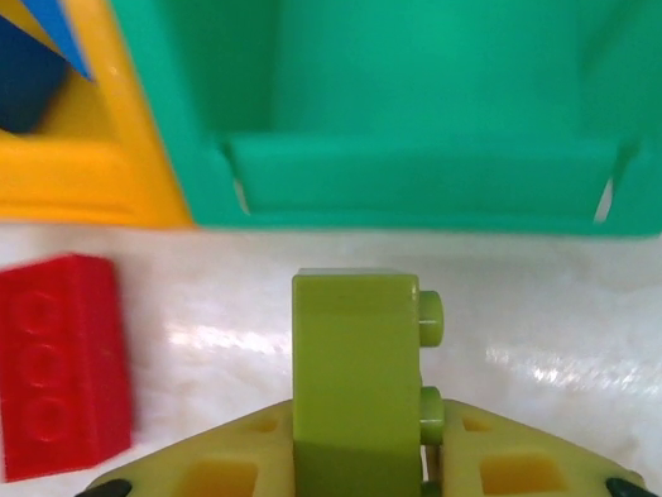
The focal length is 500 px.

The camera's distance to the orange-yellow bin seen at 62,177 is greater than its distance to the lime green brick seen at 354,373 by 5.8 centimeters.
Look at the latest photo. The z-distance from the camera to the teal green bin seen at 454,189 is 11.8 centimeters.
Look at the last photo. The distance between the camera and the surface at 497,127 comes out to 15.3 centimeters.
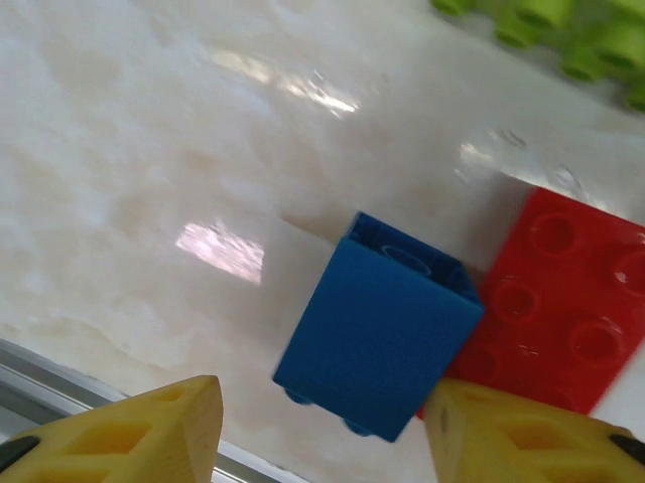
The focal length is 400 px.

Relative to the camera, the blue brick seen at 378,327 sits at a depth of 7.9 centimeters.
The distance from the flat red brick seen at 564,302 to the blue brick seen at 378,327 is 4.2 centimeters.
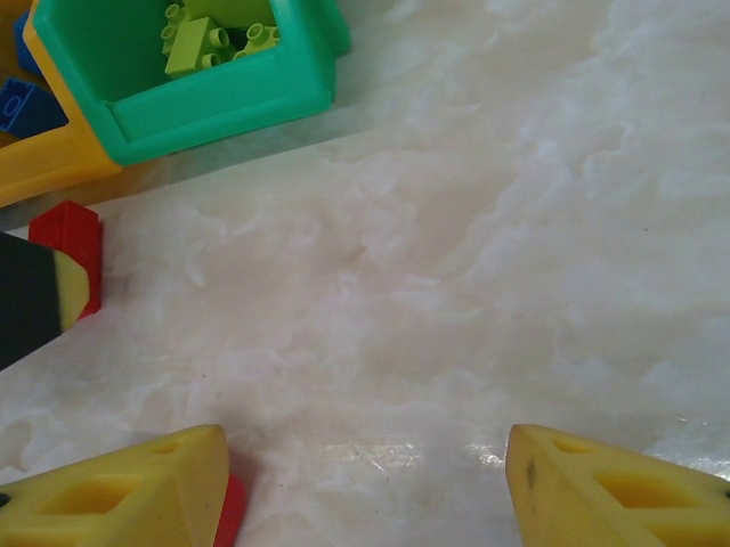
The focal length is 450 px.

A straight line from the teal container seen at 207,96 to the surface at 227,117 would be 1.2 centimeters long.
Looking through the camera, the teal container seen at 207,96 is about 19.7 centimeters away.
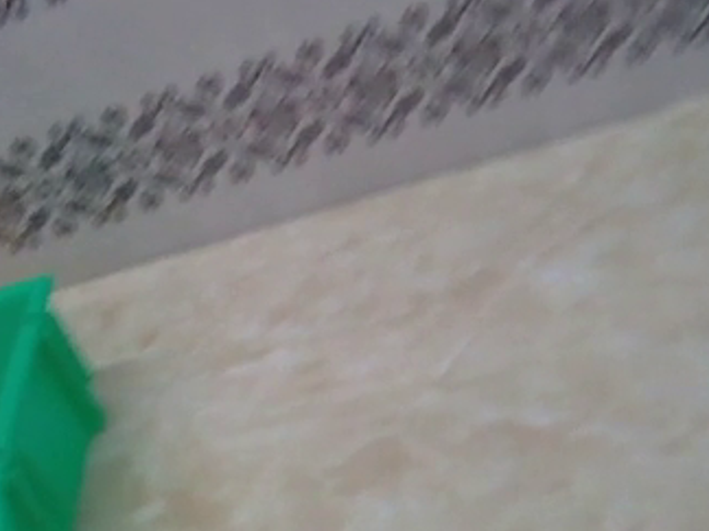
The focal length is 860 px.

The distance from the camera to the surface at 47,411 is 37.0 centimeters.
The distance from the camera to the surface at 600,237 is 45.8 centimeters.
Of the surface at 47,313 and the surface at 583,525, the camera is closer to the surface at 583,525.
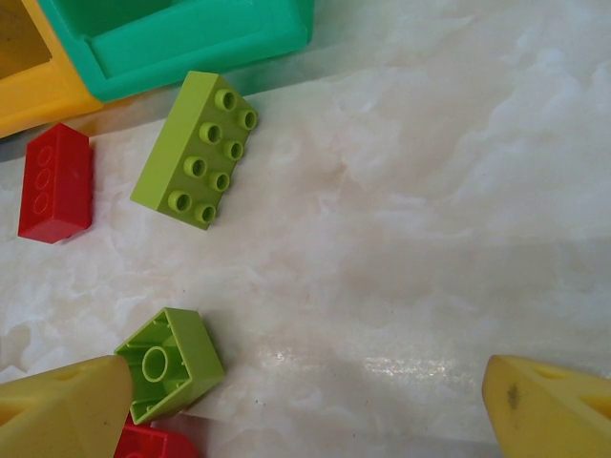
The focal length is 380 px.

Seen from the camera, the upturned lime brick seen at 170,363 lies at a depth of 14.1 centimeters.
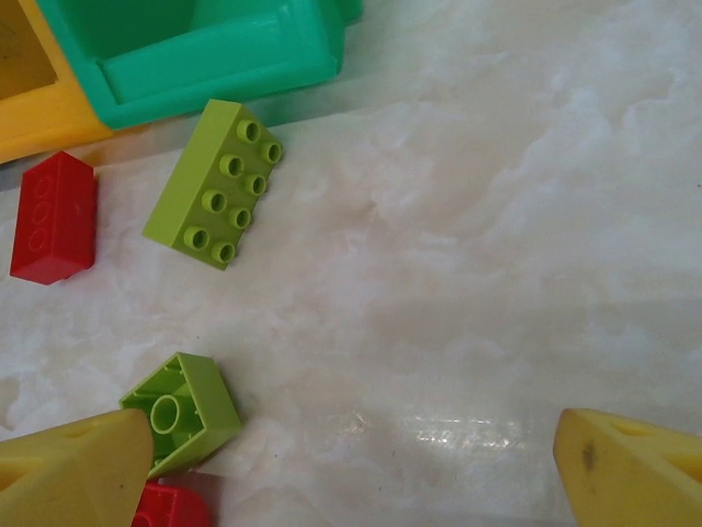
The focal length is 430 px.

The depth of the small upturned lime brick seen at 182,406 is 15.0 centimeters.
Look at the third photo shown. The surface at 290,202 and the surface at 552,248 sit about 11.9 centimeters from each other.
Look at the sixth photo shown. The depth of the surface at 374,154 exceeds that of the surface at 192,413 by 2.4 centimeters.
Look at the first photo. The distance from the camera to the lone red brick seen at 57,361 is 15.3 centimeters.
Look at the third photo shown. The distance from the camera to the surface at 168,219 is 24.5 centimeters.
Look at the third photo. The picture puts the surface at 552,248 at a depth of 15.9 centimeters.
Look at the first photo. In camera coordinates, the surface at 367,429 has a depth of 7.8 centimeters.
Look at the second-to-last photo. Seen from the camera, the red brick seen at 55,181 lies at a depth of 20.5 centimeters.
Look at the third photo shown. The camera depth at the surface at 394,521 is 15.3 centimeters.
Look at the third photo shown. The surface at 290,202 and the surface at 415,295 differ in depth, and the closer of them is the surface at 415,295.
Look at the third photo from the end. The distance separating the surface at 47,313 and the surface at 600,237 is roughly 27.9 centimeters.
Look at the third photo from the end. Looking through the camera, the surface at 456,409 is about 38.4 centimeters away.
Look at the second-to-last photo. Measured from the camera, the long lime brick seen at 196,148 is 16.0 centimeters away.
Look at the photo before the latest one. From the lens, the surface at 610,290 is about 10.7 centimeters away.
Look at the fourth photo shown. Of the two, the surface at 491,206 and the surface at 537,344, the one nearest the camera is the surface at 537,344.
